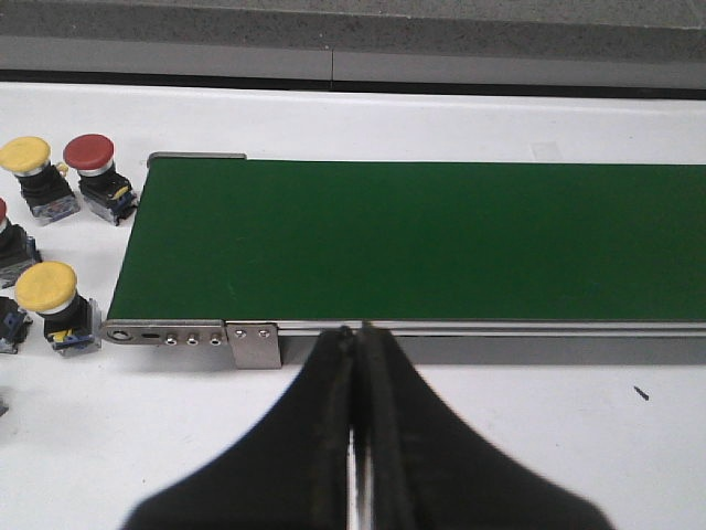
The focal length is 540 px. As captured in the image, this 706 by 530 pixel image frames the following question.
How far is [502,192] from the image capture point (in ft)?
1.431

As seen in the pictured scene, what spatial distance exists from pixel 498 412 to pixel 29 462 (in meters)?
0.324

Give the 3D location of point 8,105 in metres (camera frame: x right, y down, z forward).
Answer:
(-0.358, -0.140, 0.565)

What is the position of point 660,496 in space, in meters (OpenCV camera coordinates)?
(0.207, 0.173, 0.368)

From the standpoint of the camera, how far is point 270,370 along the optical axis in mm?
408

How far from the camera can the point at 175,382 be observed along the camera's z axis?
1.309 feet

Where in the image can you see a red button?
(89, 150)

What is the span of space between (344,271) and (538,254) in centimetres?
14.4

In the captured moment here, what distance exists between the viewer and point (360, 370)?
10.7cm

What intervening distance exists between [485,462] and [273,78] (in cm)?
58.0

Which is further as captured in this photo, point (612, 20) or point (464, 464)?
point (612, 20)

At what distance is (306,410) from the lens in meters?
0.083

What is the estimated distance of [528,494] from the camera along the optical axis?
0.206 ft

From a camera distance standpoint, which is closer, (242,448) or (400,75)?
(242,448)

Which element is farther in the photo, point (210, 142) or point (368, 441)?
point (210, 142)

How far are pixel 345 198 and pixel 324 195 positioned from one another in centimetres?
1.7

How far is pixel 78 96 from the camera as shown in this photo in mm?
578

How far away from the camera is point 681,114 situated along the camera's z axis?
2.007ft
